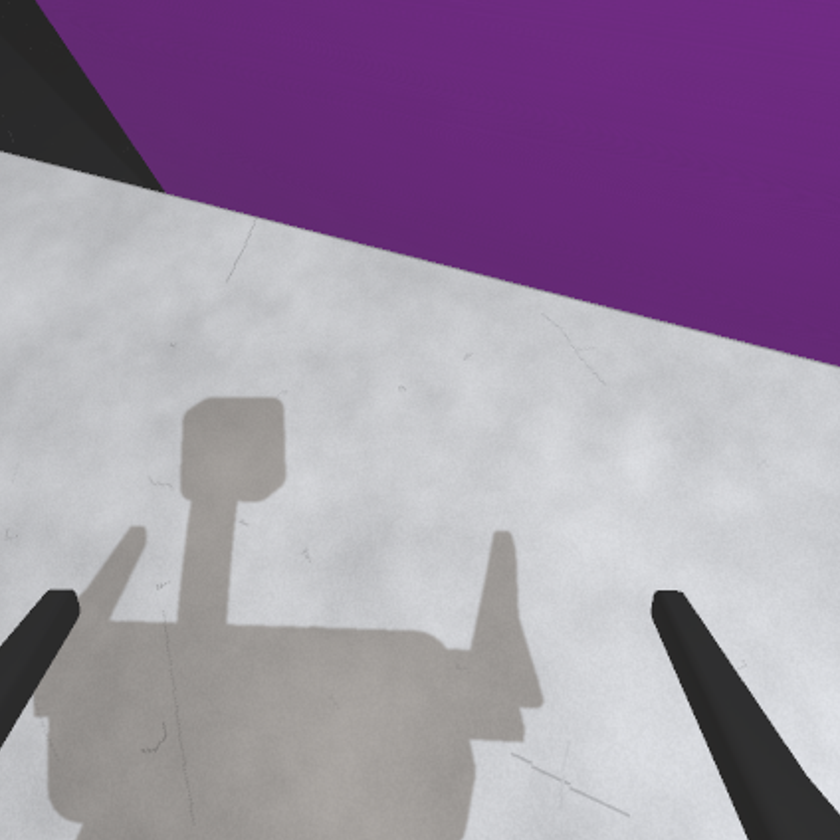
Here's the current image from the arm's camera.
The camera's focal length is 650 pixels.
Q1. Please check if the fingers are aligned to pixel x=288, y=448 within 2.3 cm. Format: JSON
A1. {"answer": false}

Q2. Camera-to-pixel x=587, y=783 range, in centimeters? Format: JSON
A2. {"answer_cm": 17.6}

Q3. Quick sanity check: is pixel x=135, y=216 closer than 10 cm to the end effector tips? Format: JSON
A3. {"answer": false}

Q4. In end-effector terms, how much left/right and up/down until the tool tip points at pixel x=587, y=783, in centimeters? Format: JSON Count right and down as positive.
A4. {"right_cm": 5.7, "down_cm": 8.4}

